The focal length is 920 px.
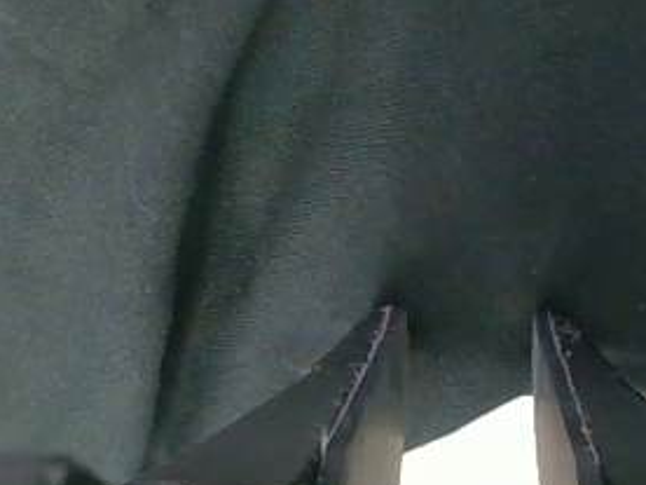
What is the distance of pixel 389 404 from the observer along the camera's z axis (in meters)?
0.121

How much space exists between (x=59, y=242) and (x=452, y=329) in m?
0.067

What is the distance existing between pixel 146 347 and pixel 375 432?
2.76 inches

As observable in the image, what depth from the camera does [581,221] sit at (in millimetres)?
125

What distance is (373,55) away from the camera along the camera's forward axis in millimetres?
125

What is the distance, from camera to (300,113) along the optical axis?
137mm

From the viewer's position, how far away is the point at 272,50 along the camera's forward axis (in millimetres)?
133

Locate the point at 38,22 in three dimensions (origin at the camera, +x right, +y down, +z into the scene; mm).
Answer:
(-40, -32, 139)

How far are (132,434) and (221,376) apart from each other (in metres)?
0.023

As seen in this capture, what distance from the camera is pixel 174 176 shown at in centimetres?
14.6

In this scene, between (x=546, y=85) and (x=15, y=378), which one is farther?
(x=15, y=378)

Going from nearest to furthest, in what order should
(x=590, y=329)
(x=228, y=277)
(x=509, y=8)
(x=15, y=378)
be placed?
(x=509, y=8) < (x=590, y=329) < (x=228, y=277) < (x=15, y=378)

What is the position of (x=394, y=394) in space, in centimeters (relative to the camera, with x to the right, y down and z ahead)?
(1.0, 2.1, 12.8)

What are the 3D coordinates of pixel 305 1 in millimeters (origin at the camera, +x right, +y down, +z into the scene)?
(-2, -33, 126)

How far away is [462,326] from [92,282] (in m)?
0.063

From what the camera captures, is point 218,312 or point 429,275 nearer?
point 429,275

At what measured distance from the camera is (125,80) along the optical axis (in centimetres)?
14.0

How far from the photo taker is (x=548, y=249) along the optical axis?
130mm

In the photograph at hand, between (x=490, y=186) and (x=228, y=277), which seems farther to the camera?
(x=228, y=277)

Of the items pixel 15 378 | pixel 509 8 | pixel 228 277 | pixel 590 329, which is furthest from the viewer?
pixel 15 378

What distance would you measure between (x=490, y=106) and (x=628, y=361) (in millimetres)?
46

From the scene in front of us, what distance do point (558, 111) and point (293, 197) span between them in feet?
0.150

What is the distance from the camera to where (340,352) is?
12.1cm
